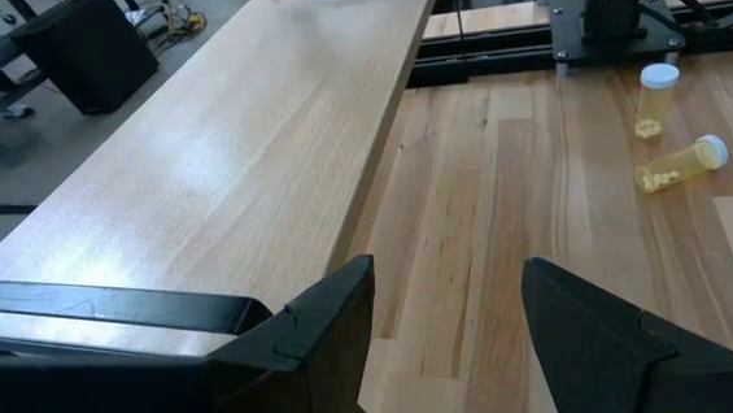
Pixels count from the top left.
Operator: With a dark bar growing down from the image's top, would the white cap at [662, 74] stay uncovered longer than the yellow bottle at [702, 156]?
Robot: No.
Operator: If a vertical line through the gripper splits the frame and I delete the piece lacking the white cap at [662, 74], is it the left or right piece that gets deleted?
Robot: Left.
